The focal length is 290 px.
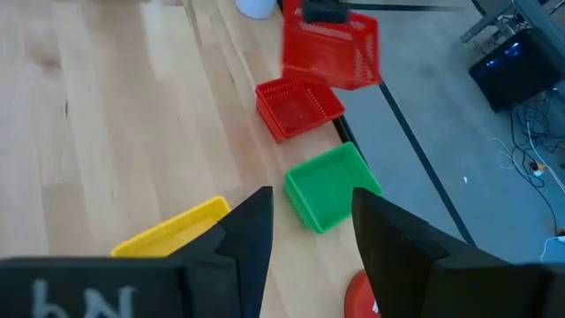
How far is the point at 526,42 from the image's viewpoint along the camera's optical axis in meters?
1.956

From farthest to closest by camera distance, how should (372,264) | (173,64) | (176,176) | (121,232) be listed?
(173,64)
(176,176)
(121,232)
(372,264)

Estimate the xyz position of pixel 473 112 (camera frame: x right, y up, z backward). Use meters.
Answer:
(1.497, 0.362, -2.220)

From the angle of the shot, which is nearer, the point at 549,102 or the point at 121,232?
the point at 121,232

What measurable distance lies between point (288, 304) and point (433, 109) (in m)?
2.046

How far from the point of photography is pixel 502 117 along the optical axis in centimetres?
232.5

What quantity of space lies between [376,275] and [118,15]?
673 millimetres

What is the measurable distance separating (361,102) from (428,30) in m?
1.264

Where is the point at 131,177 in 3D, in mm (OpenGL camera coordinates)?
(-236, -30, -447)

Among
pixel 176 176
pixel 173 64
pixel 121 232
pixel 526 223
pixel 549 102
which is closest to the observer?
pixel 121 232

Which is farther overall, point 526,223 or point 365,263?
point 526,223

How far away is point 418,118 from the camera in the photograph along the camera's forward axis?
1980 millimetres

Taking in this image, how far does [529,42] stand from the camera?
6.396ft

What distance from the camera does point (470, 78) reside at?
2.398m

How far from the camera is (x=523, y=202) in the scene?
6.545 feet

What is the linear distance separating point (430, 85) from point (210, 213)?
2.253 m

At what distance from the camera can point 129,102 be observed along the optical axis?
0.496 m

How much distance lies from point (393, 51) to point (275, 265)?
221.3cm

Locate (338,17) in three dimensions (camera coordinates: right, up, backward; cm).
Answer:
(7.3, 18.3, -36.8)

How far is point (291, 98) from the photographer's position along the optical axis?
605 millimetres

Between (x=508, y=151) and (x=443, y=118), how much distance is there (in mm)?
617

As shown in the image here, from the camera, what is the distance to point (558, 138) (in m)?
2.285
